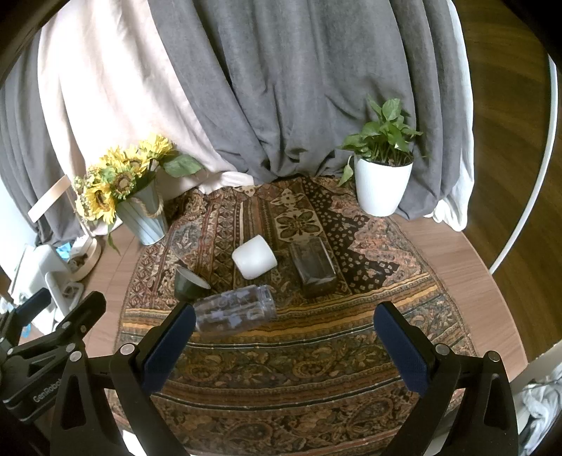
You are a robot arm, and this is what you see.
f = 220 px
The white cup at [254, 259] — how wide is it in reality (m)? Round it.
0.07 meters

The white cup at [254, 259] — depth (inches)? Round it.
15 inches or so.

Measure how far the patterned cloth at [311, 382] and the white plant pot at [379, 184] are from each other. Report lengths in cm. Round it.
About 40 centimeters, straight-line.

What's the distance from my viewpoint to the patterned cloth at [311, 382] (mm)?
Around 259 millimeters.

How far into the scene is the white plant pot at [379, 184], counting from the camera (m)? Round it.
Approximately 0.43 meters.

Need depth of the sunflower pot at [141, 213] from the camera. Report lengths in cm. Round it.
44 centimeters.

